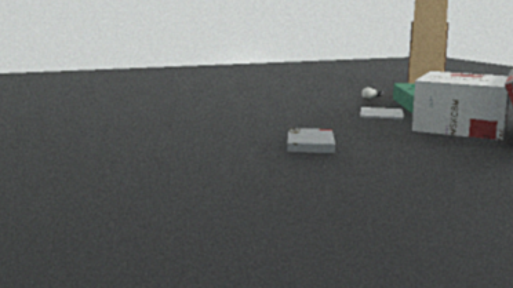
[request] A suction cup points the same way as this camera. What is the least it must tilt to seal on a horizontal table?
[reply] 75 degrees
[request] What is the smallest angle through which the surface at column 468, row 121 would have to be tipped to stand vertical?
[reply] 0 degrees
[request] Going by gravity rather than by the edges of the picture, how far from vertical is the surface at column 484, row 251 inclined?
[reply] 90 degrees
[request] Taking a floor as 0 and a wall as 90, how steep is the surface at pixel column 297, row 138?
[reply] 2 degrees
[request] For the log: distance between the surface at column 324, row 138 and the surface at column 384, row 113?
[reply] 20.3cm
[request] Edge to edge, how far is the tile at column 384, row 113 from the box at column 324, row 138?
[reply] 13.1cm
